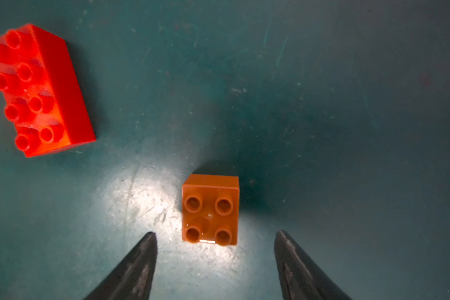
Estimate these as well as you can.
With left and right reversed by mistake, which of the orange brick located at (210, 209) or the red brick located at (36, 89) would be picked as 'the one on the right'?
the red brick
If you push the red brick located at (36, 89) sideways from its left side, as seen from the camera, does it move toward the gripper or away from the gripper?
toward the gripper
